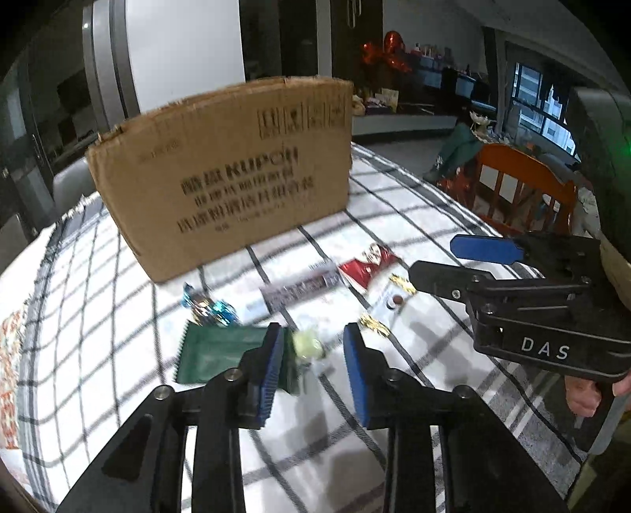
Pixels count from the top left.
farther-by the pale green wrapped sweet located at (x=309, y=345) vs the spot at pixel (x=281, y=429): 1.3 inches
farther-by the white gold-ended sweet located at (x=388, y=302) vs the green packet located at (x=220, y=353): 1.0 inches
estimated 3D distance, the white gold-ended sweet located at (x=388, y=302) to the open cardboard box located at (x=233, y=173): 6.5 inches
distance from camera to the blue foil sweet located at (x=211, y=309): 7.1 inches
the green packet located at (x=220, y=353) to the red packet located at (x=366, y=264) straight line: 5.5 inches
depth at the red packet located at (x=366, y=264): 8.1 inches
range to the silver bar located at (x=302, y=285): 7.8 inches
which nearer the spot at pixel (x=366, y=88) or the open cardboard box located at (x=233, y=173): The open cardboard box located at (x=233, y=173)
